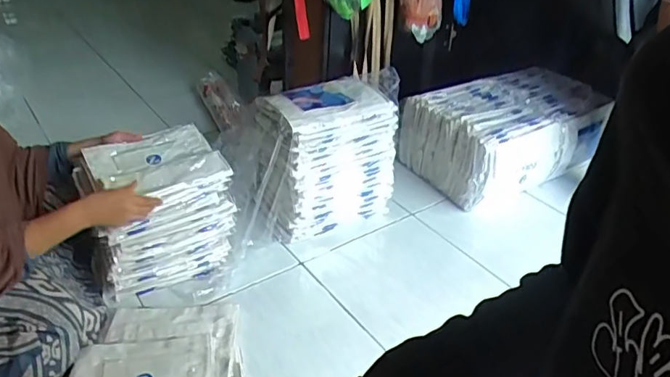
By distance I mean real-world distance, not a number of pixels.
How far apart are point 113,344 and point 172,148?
472 mm

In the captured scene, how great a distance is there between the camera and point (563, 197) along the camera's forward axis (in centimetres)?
166.0

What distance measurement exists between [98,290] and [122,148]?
35.6 centimetres

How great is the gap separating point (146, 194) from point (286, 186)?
0.34m

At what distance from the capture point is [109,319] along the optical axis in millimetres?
1246

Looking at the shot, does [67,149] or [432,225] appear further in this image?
[432,225]

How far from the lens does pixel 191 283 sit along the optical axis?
1362 millimetres

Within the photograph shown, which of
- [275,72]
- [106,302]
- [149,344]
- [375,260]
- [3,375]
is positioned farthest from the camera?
[275,72]

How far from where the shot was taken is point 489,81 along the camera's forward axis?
177.7cm

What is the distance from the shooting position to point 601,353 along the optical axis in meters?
0.29

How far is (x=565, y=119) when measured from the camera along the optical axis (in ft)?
5.37

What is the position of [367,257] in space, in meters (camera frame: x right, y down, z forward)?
(0.092, 0.193, 1.513)

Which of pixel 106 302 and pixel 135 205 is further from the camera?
pixel 106 302

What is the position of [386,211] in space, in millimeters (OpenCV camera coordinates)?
(148, 66, 1570)

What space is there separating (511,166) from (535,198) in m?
0.20

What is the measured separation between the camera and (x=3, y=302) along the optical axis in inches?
41.47

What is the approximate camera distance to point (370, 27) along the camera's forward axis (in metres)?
1.54

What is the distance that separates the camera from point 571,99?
1.72 m

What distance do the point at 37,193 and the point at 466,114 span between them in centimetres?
118.7

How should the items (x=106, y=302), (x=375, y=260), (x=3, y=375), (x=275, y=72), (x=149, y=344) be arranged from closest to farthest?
1. (x=3, y=375)
2. (x=149, y=344)
3. (x=106, y=302)
4. (x=375, y=260)
5. (x=275, y=72)

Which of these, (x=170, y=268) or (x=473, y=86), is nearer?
(x=170, y=268)

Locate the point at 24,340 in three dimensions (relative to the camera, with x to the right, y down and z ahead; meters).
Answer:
(-0.590, 0.288, 1.027)

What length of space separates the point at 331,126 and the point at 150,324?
0.62 m
